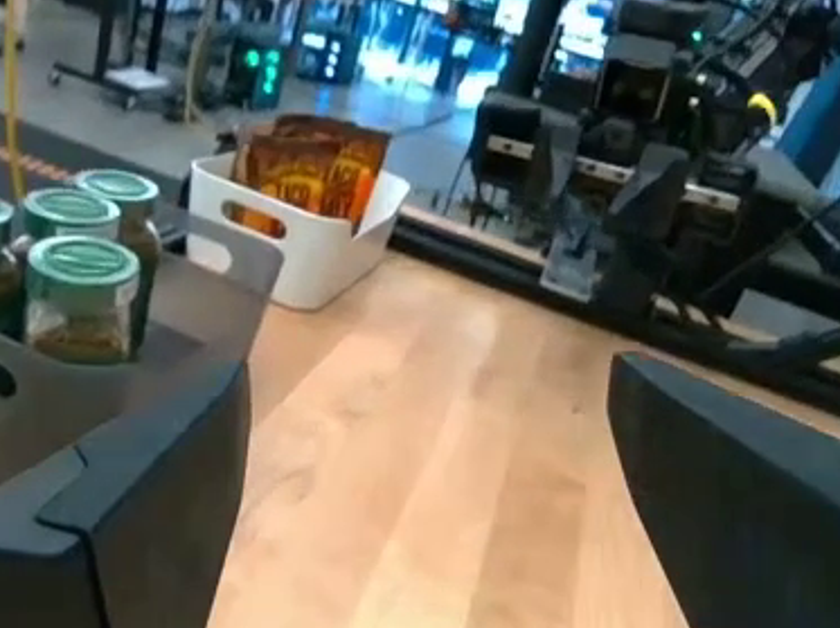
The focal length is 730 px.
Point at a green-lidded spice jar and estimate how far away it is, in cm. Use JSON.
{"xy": [84, 271], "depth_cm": 29.7}
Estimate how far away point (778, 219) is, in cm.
92.4
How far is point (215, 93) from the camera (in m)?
4.808
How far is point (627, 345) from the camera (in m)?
0.686
